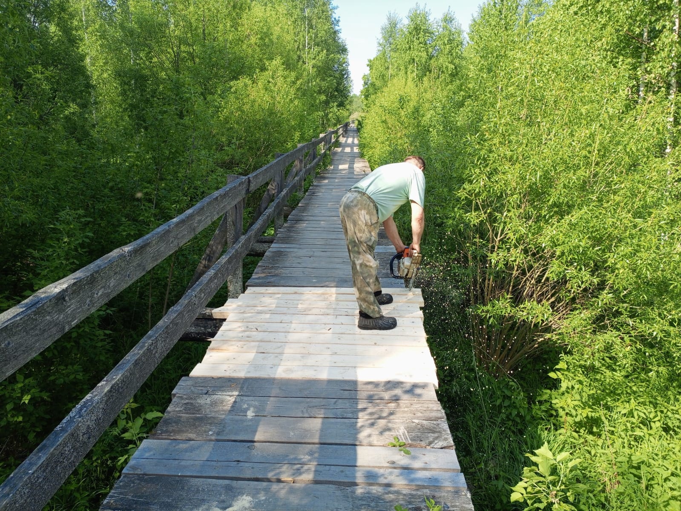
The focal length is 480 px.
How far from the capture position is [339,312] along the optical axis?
4.39m

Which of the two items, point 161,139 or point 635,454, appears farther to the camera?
point 161,139

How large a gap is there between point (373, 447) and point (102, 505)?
1285 mm

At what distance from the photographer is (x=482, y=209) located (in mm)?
6445

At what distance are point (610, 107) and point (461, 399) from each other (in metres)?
3.76

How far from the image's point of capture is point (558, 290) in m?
6.26

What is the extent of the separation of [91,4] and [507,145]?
123 feet

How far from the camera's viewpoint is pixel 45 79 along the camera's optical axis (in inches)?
537

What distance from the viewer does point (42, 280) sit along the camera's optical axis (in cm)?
420

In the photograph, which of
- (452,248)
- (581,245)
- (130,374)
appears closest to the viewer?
(130,374)

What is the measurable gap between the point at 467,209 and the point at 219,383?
178 inches

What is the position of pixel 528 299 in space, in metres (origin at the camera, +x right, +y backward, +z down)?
(2.30, -5.82, 0.54)

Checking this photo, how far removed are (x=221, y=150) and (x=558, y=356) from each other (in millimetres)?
9575

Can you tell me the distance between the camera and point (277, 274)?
5.63m

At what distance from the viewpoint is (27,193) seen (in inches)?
194

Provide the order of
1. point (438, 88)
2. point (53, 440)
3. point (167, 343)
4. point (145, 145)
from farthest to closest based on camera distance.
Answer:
point (438, 88)
point (145, 145)
point (167, 343)
point (53, 440)

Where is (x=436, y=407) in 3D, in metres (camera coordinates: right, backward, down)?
(0.58, -2.87, 0.92)

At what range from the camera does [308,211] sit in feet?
31.7

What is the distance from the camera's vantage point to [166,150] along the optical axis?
19.6 ft

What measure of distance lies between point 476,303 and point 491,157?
2544 mm

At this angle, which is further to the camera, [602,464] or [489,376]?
[489,376]

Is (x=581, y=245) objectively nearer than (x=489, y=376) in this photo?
Yes

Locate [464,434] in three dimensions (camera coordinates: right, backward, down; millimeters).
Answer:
(1419, -5469, 2052)
